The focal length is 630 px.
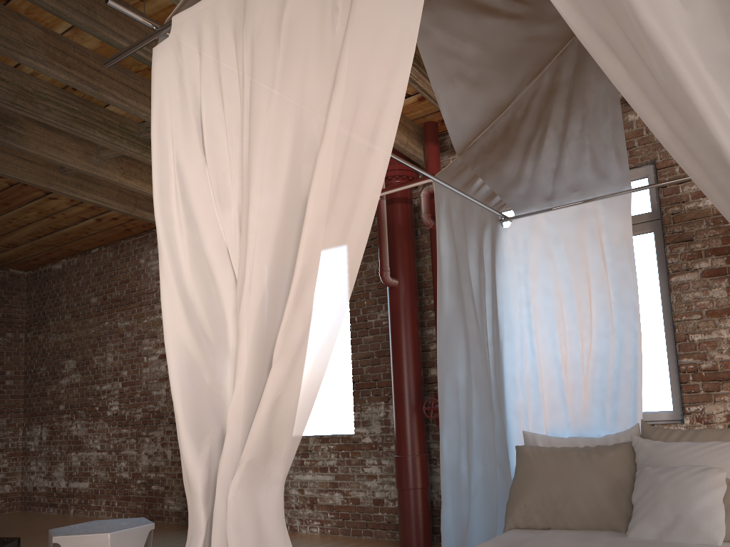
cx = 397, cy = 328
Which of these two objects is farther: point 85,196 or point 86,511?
point 86,511

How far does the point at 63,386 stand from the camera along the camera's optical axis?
829 centimetres

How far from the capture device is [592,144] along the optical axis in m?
2.96

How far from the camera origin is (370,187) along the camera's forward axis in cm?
130

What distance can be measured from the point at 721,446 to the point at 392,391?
9.10ft

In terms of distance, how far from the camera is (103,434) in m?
7.70

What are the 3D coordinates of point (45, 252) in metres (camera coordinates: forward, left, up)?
(8.23, 4.59, 0.99)

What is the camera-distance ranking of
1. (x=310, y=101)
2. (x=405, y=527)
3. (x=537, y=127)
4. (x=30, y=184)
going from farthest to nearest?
(x=30, y=184), (x=405, y=527), (x=537, y=127), (x=310, y=101)

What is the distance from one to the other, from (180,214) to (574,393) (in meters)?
2.29

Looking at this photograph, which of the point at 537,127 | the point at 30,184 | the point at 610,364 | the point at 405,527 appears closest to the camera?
the point at 537,127

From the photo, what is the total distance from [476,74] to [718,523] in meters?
2.00

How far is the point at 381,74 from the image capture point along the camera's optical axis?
1.25 metres

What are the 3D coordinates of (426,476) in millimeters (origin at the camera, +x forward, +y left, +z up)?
(4897, -241, -1162)

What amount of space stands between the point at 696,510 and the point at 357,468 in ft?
11.4

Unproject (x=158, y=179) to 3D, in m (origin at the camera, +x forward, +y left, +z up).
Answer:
(1.53, 0.58, 0.36)

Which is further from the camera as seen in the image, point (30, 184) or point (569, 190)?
point (30, 184)

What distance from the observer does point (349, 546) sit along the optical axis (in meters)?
5.10

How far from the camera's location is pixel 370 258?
5.62 meters

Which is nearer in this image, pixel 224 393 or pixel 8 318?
pixel 224 393

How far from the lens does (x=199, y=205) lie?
153 centimetres

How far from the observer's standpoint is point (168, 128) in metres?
1.57

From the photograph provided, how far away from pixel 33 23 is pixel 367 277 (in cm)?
301

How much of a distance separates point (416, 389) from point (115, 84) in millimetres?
3034
